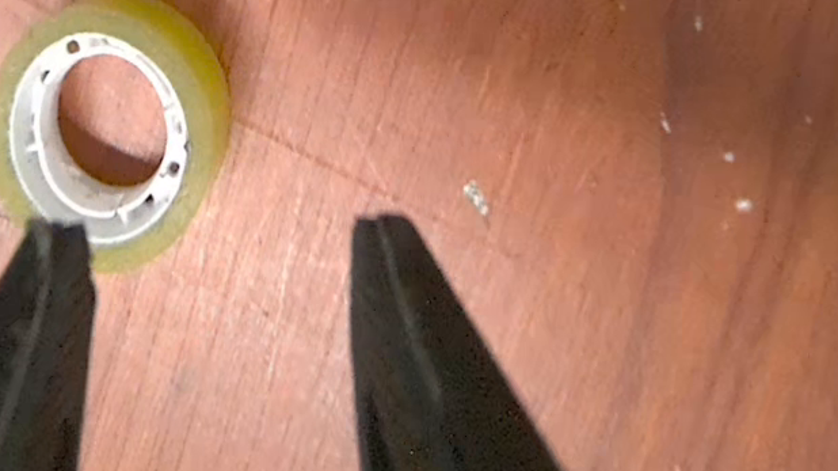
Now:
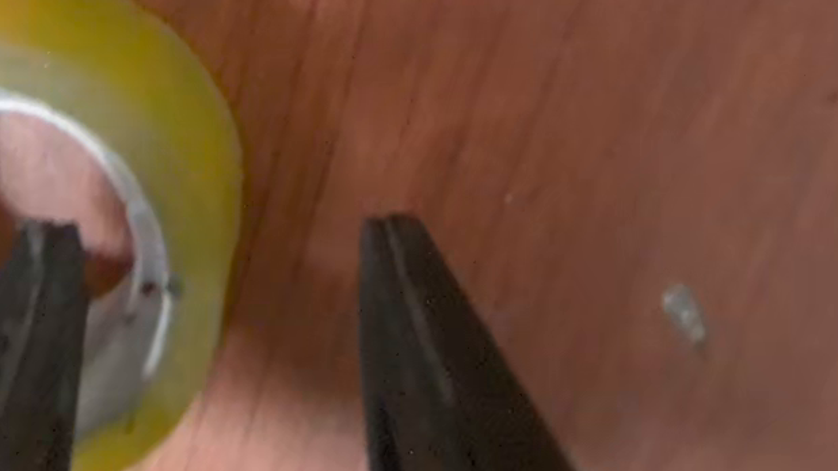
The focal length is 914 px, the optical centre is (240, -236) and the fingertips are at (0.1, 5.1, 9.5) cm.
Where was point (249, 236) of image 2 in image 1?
[231, 136]
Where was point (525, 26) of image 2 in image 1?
[385, 26]
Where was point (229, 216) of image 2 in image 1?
[220, 126]
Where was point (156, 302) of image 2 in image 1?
[175, 172]
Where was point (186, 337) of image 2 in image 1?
[191, 188]
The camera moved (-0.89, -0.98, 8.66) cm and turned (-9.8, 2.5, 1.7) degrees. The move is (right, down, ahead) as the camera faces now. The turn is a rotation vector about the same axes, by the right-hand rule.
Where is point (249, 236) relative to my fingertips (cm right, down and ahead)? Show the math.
Same point in image 1: (231, 136)
Lens distortion: small
Corrected for the turn = (231, 136) rotated by (9.8, -2.5, -1.7) degrees = (201, -35)
Disparity in y = -35 - 236 = -271 px
Pixels from centre = -35 - (-236) = 201 px
Depth = (focal length * move down - pixels from centre * move ahead) / disparity = (914 * (-0.98) - 201 * 8.66) / (-271) = (-895.72 - 1740.66) / (-271) = -2636.38 / (-271) = 9.7 cm
Right of the camera: about 0.1 cm
Down from the camera: about 4.7 cm
From the fingertips = (right, down, depth) - fingertips = (0.1, 4.7, 9.7) - (0.1, 5.1, 9.5) = (0.0, -0.4, 0.2) cm
Between the fingers? yes
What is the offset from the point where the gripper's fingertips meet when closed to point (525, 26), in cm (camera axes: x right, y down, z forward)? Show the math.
Same point in image 1: (385, 26)
Lens distortion: small
Corrected for the turn = (385, 26) rotated by (9.8, -2.5, -1.7) degrees = (345, -141)
Disparity in x = 345 - 525 = -180 px
Pixels from centre = 345 - 240 = 105 px
Depth = (focal length * move right - pixels from centre * move ahead) / disparity = (914 * (-0.89) - 105 * 8.66) / (-180) = (-813.46 - 909.3) / (-180) = -1722.76 / (-180) = 9.6 cm
Right of the camera = (x - centre x) * depth / focal length = (525 - 240) * 9.6 / 914 = 3.0 cm
Down from the camera = (y - centre y) * depth / focal length = (26 - (-236)) * 9.6 / 914 = 2.8 cm
From the fingertips = (right, down, depth) - fingertips = (3.0, 2.8, 9.6) - (0.1, 5.1, 9.5) = (2.9, -2.3, 0.1) cm
Between the fingers? no
